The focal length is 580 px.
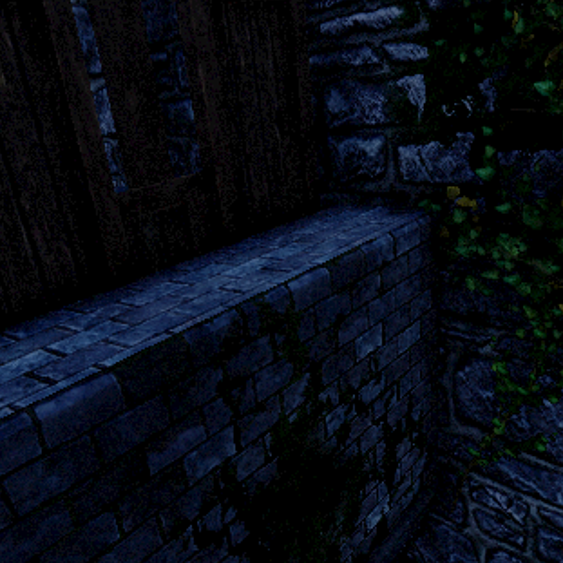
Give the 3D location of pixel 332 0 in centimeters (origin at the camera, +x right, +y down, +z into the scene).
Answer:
(38, -201, 469)

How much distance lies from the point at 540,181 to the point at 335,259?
59.8 inches

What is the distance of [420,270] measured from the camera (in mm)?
4360

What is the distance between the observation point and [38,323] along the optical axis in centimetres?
297

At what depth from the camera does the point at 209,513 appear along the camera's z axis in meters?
2.81

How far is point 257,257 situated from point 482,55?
1.87 m

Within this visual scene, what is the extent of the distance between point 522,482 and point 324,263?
8.95ft

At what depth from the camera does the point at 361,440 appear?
397 centimetres

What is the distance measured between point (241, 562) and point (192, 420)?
1015 mm

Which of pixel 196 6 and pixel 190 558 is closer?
pixel 190 558

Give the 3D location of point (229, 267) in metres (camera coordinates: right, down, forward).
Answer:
(-0.31, -0.06, 3.58)

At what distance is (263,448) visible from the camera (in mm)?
3110

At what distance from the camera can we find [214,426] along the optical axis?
2790 mm

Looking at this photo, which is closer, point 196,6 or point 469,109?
point 196,6

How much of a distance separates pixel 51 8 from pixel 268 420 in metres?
2.27

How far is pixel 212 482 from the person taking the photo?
282cm

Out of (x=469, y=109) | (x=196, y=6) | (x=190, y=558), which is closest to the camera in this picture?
(x=190, y=558)

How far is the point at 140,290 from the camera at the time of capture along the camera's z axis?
3.31 m

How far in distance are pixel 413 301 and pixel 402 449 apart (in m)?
1.22

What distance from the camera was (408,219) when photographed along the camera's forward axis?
4.25 meters

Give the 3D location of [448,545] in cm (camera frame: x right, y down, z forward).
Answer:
(165, 262, 534)

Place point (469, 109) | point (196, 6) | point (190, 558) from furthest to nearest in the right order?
point (469, 109)
point (196, 6)
point (190, 558)
